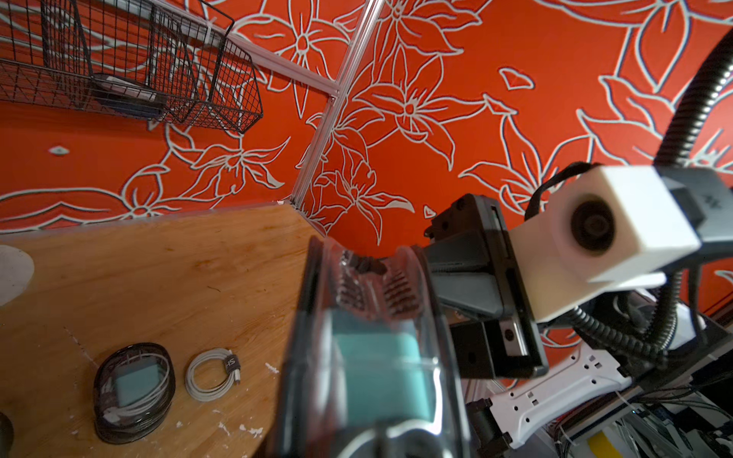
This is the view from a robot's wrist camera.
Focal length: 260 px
> The surface at (409, 392) or the surface at (115, 373): which one is farther away from the camera?
a. the surface at (409, 392) b. the surface at (115, 373)
b
> Distance to the surface at (270, 174) exceeds distance to the surface at (533, 73) by how much?
a. 0.127 m b. 0.237 m
b
> Give me the range from the camera to the surface at (648, 428).
a. 1.399 m b. 0.887 m
b
> Depth estimate for the surface at (546, 80), please.
a. 1.207 m b. 0.579 m
b
> Let me know the depth of the surface at (277, 403).
a. 0.066 m b. 0.032 m
a
